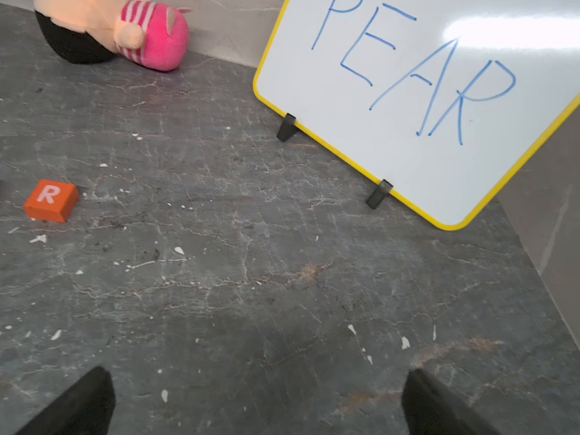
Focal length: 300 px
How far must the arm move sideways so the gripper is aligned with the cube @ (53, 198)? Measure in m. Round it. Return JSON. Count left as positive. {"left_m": 0.18}
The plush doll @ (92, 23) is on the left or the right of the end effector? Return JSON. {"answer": "left"}
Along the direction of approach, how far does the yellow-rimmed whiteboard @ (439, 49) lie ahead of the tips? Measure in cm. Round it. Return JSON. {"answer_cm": 26}
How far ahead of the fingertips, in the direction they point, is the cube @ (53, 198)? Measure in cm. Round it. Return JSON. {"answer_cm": 17}
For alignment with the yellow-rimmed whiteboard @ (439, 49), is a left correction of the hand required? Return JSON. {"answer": false}
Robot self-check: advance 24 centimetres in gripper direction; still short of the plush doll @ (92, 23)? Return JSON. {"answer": true}
